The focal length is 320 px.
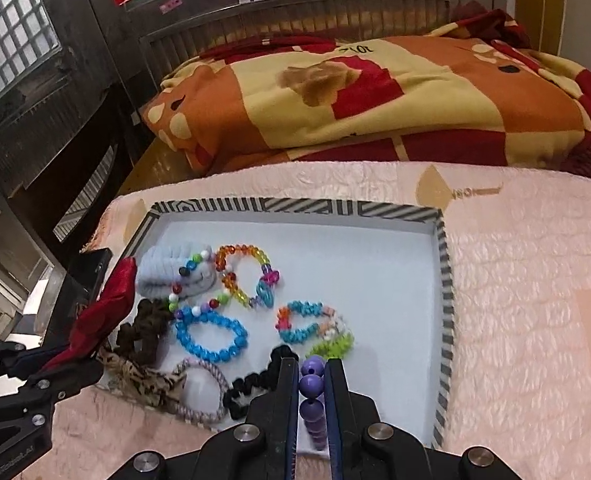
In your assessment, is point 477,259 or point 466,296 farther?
point 477,259

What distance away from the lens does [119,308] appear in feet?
0.513

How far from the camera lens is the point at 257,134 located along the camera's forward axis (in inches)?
14.80

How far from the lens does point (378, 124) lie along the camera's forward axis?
348 mm

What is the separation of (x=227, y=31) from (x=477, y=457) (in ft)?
2.324

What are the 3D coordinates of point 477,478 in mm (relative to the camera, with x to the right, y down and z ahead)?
(39, 49, 46)

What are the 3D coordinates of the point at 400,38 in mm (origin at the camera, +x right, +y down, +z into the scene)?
(171, -349, 453)

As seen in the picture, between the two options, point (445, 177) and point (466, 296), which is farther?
point (445, 177)

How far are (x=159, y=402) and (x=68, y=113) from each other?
787mm

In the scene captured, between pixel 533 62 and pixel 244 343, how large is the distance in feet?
1.852

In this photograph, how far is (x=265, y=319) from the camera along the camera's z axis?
0.913 feet

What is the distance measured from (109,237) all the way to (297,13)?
523 mm

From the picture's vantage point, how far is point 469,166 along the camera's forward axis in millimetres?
343

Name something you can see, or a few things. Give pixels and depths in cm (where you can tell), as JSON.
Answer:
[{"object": "blue bracelet", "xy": [212, 333]}, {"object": "pink tabletop", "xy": [562, 360], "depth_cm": 19.8}]

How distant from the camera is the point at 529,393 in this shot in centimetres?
19.1

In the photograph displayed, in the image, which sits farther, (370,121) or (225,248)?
(370,121)

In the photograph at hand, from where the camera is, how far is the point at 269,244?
1.102ft

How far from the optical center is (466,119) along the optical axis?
0.311m
